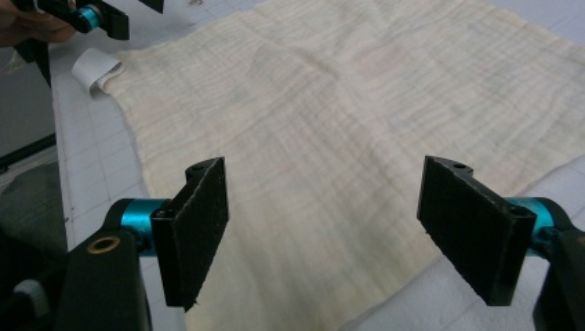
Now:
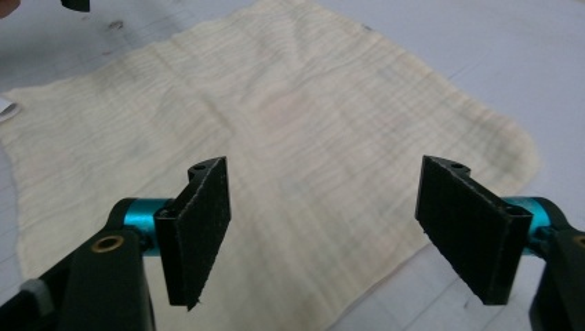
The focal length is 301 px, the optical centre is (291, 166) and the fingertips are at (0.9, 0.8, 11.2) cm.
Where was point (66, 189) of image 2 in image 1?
[178, 129]
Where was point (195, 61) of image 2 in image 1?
[280, 25]
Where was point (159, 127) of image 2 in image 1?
[256, 78]
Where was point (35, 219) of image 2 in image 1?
[154, 153]
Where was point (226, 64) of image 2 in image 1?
[311, 26]
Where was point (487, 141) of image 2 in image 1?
out of view
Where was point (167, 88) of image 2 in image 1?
[259, 47]
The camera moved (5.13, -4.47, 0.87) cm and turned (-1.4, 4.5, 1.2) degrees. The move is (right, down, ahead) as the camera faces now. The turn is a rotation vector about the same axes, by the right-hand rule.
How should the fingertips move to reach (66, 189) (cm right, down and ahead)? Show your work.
Match in image 1: (178, 129)
Lens distortion: small
Corrected for the turn = (178, 129) rotated by (1.4, -4.5, -1.2) degrees = (149, 123)
Parallax in x = 149 - 66 = 83 px
Pixels from centre = 149 - 291 = -142 px
Depth = (focal length * move right - pixels from centre * move ahead) / parallax = (301 * 5.13 - (-142) * 0.87) / 83 = (1544.13 - (-123.54)) / 83 = 1667.67 / 83 = 20.1 cm
Right of the camera ≈ -15.2 cm
Down from the camera ≈ 1.6 cm
Offset = (right, down, depth) - fingertips = (-15.2, 1.6, 20.1) - (0.9, 0.8, 11.2) = (-16.1, 0.8, 8.9) cm
Would closing now pinch that exact spot? no
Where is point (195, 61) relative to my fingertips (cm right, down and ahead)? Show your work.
Match in image 1: (280, 25)
Lens distortion: small
Corrected for the turn = (280, 25) rotated by (1.4, -4.5, -1.2) degrees = (253, 15)
Parallax in x = 253 - 195 = 58 px
Pixels from centre = 253 - 291 = -38 px
Depth = (focal length * move right - pixels from centre * move ahead) / parallax = (301 * 5.13 - (-38) * 0.87) / 58 = (1544.13 - (-33.06)) / 58 = 1577.19 / 58 = 27.2 cm
Right of the camera = (x - centre x) * depth / focal length = (195 - 291) * 27.2 / 301 = -8.7 cm
Down from the camera = (y - centre y) * depth / focal length = (61 - 166) * 27.2 / 301 = -9.5 cm
Offset = (right, down, depth) - fingertips = (-8.7, -9.5, 27.2) - (0.9, 0.8, 11.2) = (-9.6, -10.3, 16.0) cm
Would closing now pinch that exact spot? no
